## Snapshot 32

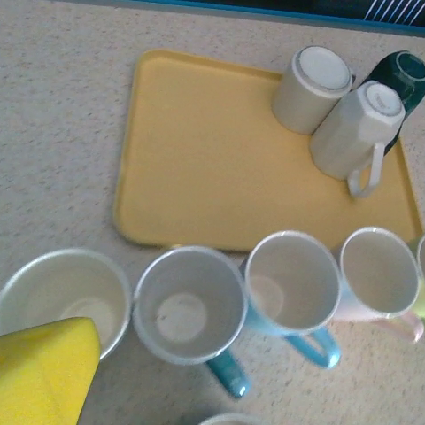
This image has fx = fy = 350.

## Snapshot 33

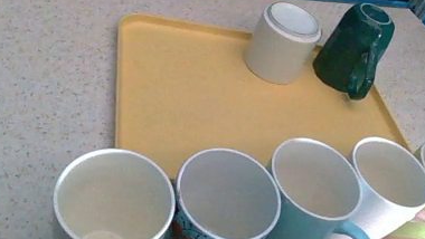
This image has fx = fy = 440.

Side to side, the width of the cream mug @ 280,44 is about 8.2 centimetres.
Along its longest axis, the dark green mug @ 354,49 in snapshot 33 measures 12.7 centimetres.
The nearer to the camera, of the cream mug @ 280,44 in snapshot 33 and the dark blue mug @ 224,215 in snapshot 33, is the dark blue mug.
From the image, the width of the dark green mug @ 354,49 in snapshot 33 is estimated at 7.4 centimetres.
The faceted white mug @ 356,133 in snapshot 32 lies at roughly 38.5 centimetres from the camera.
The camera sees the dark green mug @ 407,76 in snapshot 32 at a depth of 41.1 centimetres.
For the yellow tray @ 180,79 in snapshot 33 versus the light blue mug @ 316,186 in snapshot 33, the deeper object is the yellow tray.
